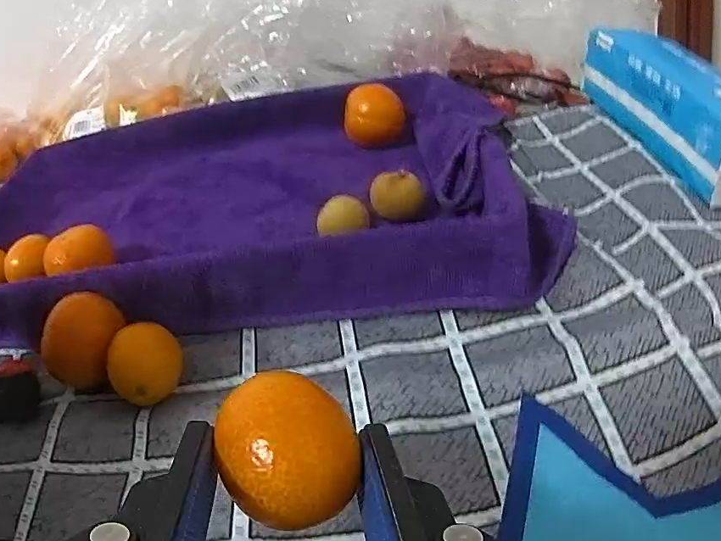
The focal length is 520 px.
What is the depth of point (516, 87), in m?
0.35
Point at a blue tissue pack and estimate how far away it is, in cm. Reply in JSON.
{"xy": [717, 135], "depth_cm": 19.7}
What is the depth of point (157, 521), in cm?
8.1
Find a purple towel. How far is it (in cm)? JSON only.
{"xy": [208, 200], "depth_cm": 31.8}
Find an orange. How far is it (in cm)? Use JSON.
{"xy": [287, 453], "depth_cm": 10.1}
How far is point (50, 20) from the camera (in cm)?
46.3
